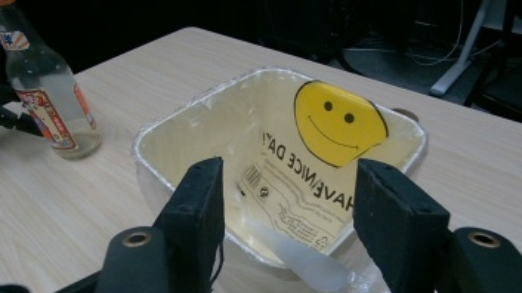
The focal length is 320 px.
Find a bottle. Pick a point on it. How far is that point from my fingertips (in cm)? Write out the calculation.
Where the fingertips would meet: pixel (286, 179), depth ≈ 11.2 cm
Bottle: pixel (40, 76), depth ≈ 35.5 cm
Ahead = object depth - fingertip depth = 35.5 - 11.2 = 24.3 cm
Right of the fingertips ≈ -25.4 cm
Down from the fingertips ≈ -10.1 cm
Distance = √(ahead² + right² + down²) = √(24.3² + (-25.4)² + (-10.1)²) = 36.6 cm
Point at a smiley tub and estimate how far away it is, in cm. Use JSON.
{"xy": [289, 128], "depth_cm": 30.8}
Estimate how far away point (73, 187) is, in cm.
39.2
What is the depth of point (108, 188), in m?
0.39
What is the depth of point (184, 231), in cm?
7.1
